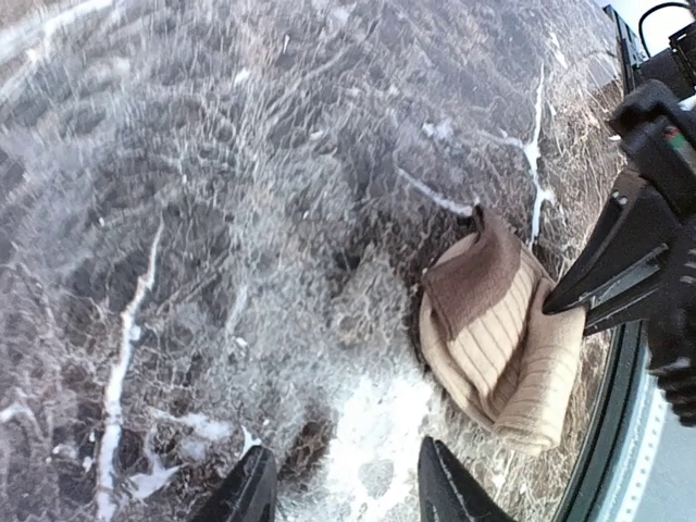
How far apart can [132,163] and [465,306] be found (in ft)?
0.432

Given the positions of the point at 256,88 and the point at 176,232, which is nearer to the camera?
the point at 176,232

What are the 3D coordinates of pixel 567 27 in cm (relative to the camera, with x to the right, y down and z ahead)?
(22.6, -23.2, 27.1)

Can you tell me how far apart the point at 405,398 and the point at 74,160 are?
0.152 meters

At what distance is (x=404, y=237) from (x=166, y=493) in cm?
13.0

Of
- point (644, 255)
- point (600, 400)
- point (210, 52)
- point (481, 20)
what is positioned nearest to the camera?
point (644, 255)

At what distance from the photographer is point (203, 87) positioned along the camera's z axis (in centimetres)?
13.0

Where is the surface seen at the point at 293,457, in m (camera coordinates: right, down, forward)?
(-0.016, 0.068, 0.117)

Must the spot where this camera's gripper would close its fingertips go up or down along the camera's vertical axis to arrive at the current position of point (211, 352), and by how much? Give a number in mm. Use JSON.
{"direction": "up", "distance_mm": 24}

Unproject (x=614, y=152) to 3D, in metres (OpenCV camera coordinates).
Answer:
(0.231, -0.091, 0.243)

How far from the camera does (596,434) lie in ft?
0.577

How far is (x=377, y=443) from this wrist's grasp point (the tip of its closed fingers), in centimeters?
4.0

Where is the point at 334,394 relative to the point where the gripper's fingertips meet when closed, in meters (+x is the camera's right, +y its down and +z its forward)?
(-0.004, -0.007, 0.034)

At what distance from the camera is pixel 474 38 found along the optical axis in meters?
0.199

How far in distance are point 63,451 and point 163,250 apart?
7.9 centimetres

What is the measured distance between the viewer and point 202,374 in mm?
112

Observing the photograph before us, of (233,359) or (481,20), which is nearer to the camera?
(233,359)

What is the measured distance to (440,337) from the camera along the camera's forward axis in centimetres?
13.4

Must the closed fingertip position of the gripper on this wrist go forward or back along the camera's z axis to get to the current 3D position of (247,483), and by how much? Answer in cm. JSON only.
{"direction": "back", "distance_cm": 2.2}

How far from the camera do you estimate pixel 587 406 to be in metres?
0.176

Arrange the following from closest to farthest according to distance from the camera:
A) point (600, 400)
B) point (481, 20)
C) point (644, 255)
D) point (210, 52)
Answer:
point (644, 255), point (210, 52), point (600, 400), point (481, 20)

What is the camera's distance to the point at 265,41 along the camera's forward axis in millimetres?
144

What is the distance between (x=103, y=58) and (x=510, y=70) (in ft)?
0.761

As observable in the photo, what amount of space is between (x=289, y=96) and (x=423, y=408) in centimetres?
13.7

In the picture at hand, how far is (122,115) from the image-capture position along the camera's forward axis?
11.6cm

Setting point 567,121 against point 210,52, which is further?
point 567,121

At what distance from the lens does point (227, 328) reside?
0.118 metres
